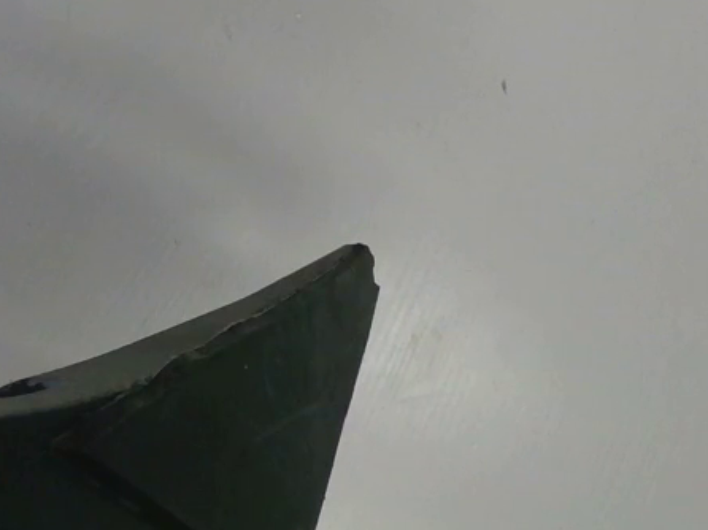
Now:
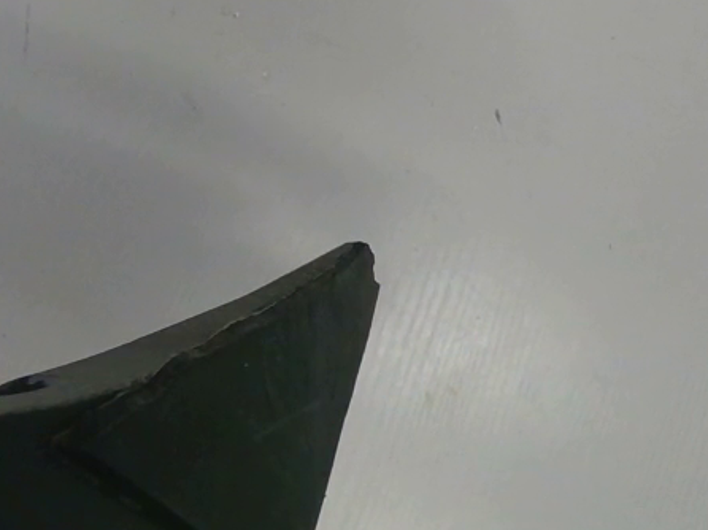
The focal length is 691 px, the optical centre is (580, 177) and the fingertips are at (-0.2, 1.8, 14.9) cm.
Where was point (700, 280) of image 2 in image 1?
[675, 271]
